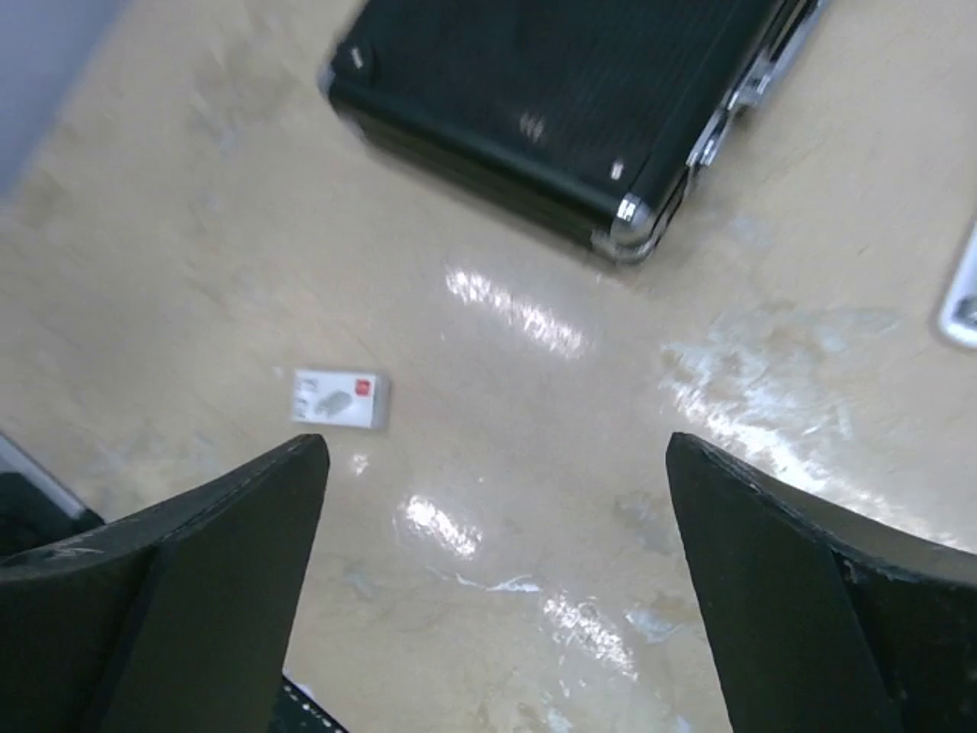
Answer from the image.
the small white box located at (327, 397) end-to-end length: 5.4cm
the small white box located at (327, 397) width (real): 3.0cm
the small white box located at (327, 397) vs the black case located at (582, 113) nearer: the black case
